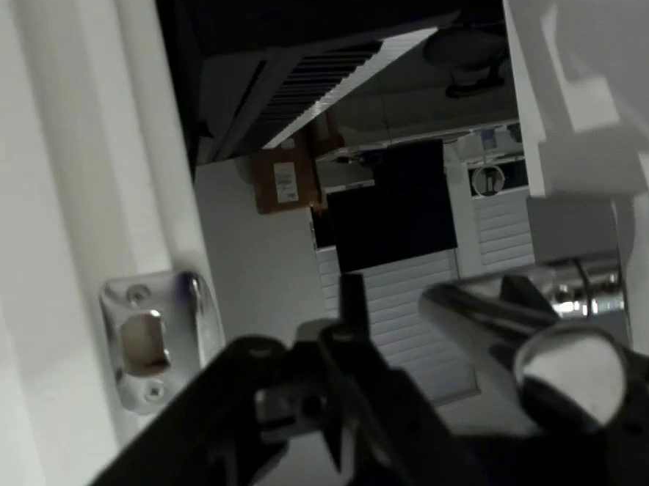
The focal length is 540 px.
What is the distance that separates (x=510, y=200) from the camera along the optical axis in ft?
12.244

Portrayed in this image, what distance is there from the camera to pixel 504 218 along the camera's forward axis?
12.197 feet

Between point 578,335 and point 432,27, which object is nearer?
point 578,335

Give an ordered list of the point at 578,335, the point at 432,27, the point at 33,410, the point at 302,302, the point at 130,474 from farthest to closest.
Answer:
1. the point at 302,302
2. the point at 432,27
3. the point at 33,410
4. the point at 578,335
5. the point at 130,474

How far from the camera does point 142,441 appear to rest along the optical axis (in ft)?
0.297

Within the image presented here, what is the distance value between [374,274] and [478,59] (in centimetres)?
144.1

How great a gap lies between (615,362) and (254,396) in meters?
0.070

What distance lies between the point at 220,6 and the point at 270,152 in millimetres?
2487

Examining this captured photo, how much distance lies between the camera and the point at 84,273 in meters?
0.211

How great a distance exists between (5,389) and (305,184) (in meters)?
2.874

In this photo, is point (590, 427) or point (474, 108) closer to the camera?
point (590, 427)

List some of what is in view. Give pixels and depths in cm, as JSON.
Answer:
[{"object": "metal strike plate", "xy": [182, 314], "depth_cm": 22.0}, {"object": "cardboard box", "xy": [288, 174], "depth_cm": 301.5}]

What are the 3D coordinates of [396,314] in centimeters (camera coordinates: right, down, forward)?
(47.4, 46.7, 351.4)

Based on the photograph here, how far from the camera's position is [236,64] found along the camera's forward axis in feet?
1.861

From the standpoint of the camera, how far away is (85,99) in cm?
21.3

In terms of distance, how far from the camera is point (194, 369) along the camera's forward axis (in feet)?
0.727

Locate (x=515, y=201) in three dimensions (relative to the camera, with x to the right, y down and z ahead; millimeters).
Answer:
(1336, -292, 3748)

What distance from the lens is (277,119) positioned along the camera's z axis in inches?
43.66
